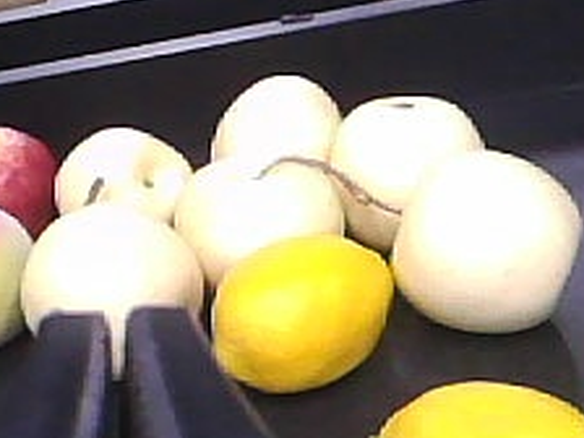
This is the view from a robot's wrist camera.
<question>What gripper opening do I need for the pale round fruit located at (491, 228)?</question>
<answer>About 7.1 centimetres.</answer>
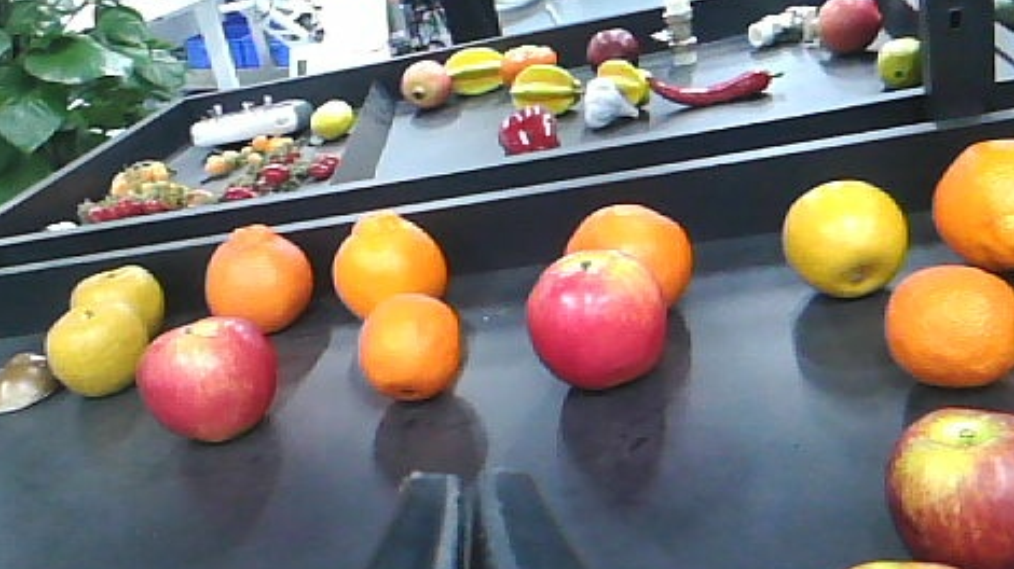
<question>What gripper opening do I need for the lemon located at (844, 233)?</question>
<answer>About 8.4 centimetres.</answer>
